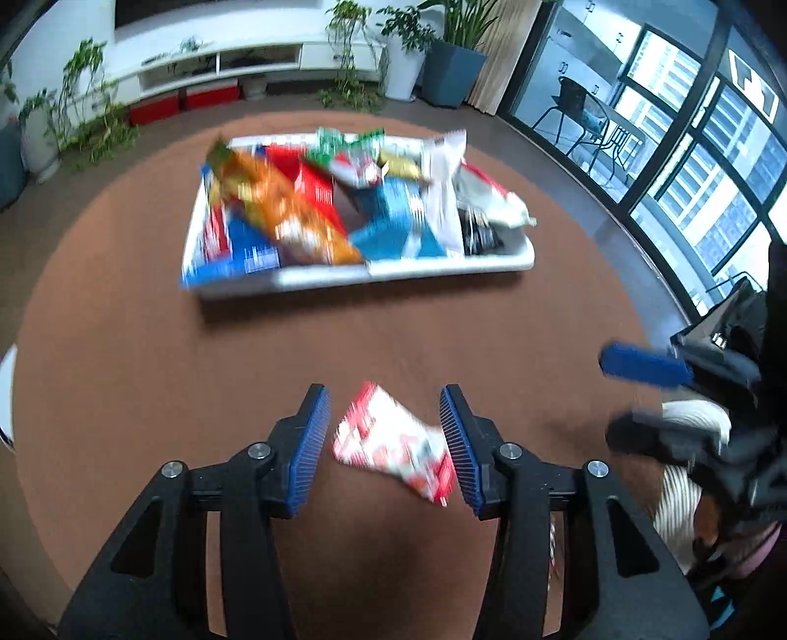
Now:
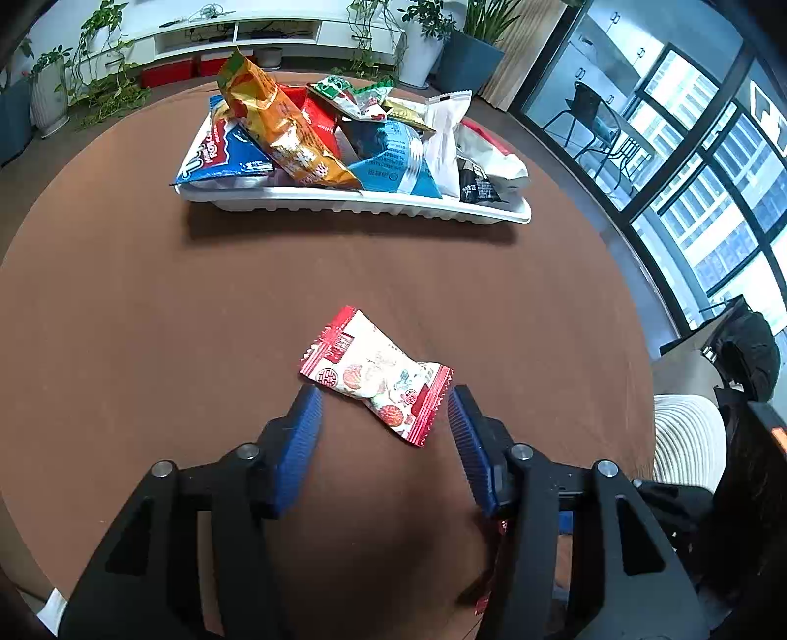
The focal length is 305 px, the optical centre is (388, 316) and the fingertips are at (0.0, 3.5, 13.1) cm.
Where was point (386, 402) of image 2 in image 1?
[412, 471]
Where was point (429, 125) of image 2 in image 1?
[427, 175]
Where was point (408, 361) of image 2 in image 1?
[428, 429]
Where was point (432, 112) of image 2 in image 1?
[428, 158]
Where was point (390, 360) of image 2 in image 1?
[412, 433]
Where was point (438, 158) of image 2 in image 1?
[439, 212]
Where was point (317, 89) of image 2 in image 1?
[311, 158]
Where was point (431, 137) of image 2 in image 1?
[430, 189]
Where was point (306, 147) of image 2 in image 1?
[309, 231]
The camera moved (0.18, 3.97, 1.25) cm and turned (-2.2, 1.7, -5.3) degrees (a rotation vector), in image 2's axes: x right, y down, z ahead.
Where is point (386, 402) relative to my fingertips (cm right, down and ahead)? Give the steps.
Same point in image 1: (412, 471)
Lens distortion: too large to triangulate
Estimated depth ≈ 15.5 cm
Right of the camera = (x - centre x) · depth / focal length = (386 - 388) · 15.5 / 305 = -0.1 cm
Down from the camera = (y - centre y) · depth / focal length = (402 - 316) · 15.5 / 305 = 4.4 cm
Offset = (right, down, depth) - fingertips = (-0.1, 4.4, 15.5) - (0.0, 3.5, 13.1) = (-0.1, 0.9, 2.4) cm
Between the fingers? no
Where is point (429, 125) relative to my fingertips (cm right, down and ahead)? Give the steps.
Same point in image 1: (427, 175)
Lens distortion: too large to triangulate
Estimated depth ≈ 23.6 cm
Right of the camera ≈ 3.8 cm
Down from the camera ≈ -17.4 cm
Offset = (right, down, depth) - fingertips = (3.8, -17.4, 23.6) - (0.0, 3.5, 13.1) = (3.8, -20.9, 10.5) cm
Between the fingers? no
